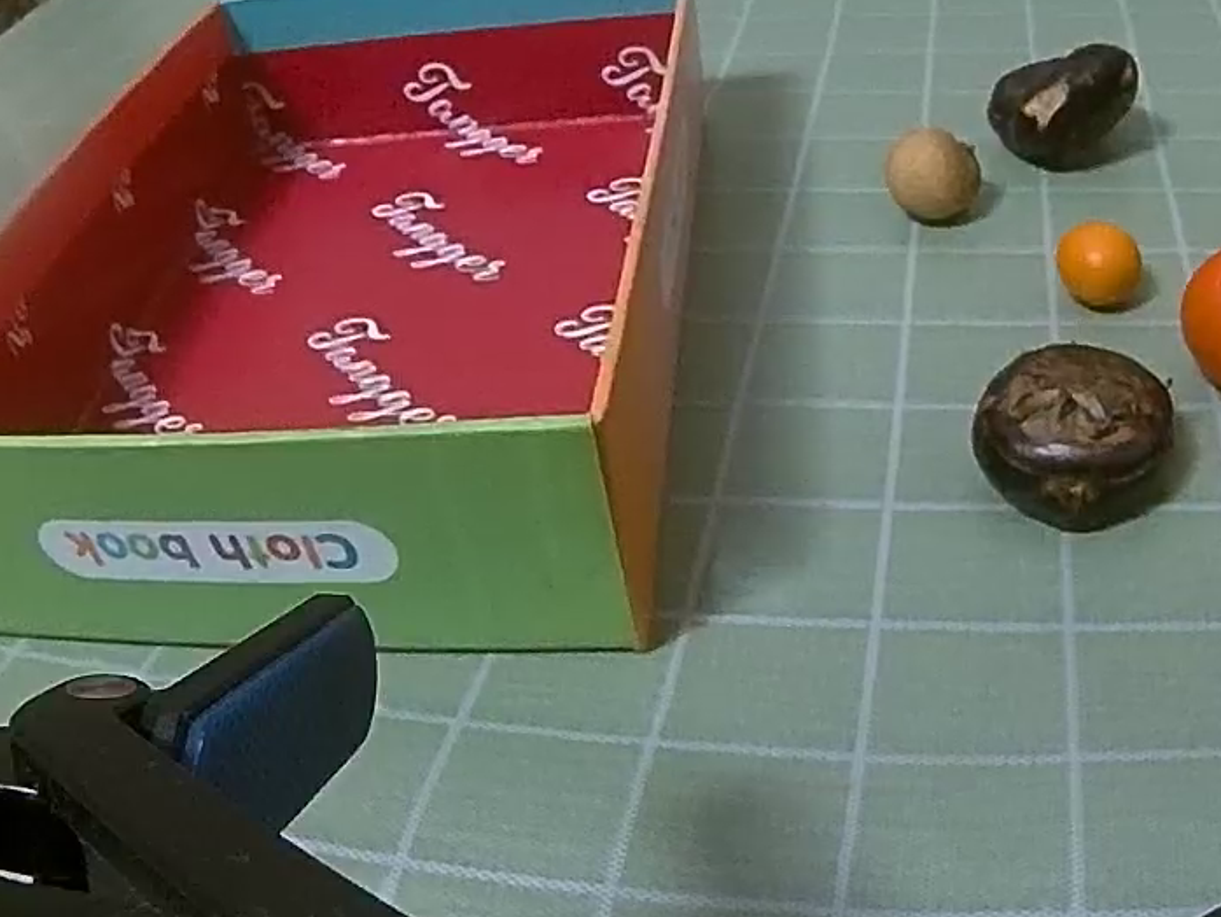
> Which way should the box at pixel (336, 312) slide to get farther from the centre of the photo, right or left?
left
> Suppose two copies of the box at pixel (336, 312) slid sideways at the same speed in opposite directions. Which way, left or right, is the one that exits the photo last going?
right
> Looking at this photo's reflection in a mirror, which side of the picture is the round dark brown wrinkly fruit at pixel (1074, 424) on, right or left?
left
